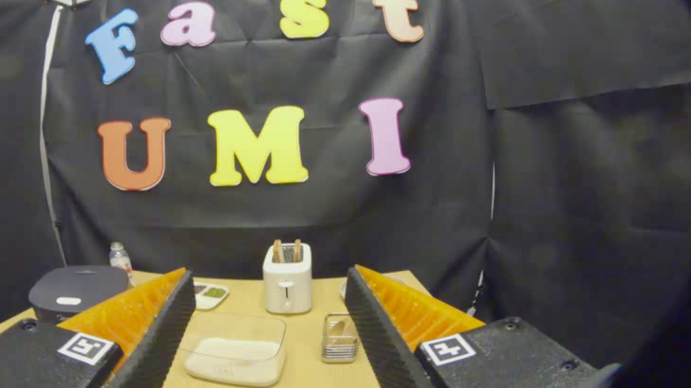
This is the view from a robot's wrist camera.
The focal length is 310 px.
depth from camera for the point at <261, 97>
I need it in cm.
104 cm from the camera.
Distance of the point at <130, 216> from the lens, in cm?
About 97 cm from the camera.
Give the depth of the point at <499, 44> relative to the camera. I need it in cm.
It's 103 cm away.
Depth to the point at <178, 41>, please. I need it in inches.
I'd estimate 36 in.
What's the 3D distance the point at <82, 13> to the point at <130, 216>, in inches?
Roughly 43 in.
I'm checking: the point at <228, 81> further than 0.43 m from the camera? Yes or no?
yes
